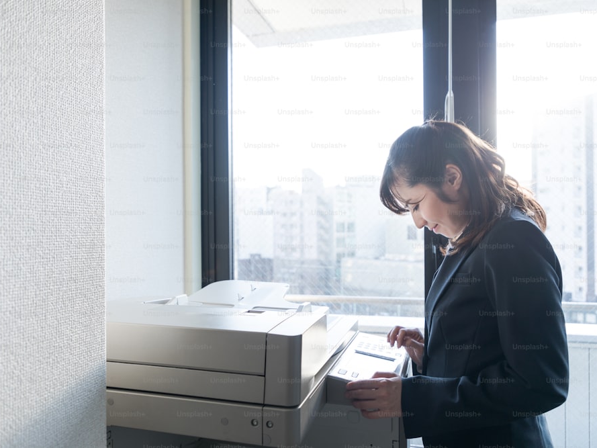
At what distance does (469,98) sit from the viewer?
1.61m

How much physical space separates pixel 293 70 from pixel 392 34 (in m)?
0.45

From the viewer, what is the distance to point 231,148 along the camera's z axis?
2.00m

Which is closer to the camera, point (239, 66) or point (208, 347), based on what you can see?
point (208, 347)

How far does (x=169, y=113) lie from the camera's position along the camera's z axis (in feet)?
5.96

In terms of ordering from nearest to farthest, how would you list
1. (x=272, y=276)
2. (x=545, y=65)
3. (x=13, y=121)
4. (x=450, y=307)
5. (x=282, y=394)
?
(x=13, y=121)
(x=282, y=394)
(x=450, y=307)
(x=545, y=65)
(x=272, y=276)

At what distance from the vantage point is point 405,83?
68.3 inches

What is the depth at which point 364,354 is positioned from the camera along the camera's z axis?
1.18 meters

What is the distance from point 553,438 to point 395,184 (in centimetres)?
126

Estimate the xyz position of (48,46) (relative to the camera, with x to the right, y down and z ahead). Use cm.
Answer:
(-34, -24, 57)

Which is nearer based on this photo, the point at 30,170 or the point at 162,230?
the point at 30,170

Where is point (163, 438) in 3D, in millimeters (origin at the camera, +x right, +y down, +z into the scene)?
(-338, 539, 1047)

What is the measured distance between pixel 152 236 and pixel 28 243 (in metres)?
1.19

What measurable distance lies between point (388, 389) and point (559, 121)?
125 cm

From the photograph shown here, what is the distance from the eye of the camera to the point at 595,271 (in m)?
1.55

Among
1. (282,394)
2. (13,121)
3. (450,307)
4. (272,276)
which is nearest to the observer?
(13,121)

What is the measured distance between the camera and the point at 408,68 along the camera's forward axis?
173 centimetres

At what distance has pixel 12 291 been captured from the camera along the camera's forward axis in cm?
51

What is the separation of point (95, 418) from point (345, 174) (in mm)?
1365

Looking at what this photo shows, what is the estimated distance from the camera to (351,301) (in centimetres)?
184

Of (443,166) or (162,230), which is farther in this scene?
(162,230)

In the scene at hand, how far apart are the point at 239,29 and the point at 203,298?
1358 mm

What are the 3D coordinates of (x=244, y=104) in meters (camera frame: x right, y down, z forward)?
(-0.26, -0.56, 1.98)
